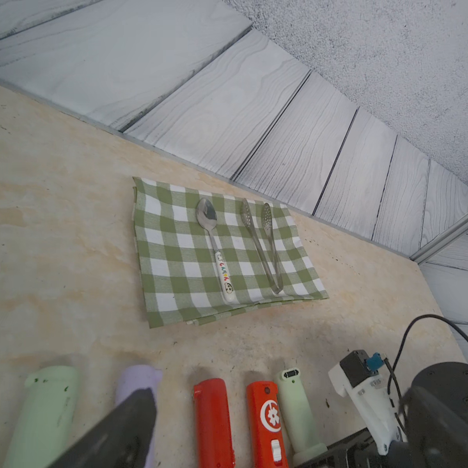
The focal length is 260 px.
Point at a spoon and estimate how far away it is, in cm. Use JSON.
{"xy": [204, 210], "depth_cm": 43.9}
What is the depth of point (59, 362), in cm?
25.4
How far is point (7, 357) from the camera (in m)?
0.24
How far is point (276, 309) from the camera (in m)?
0.43
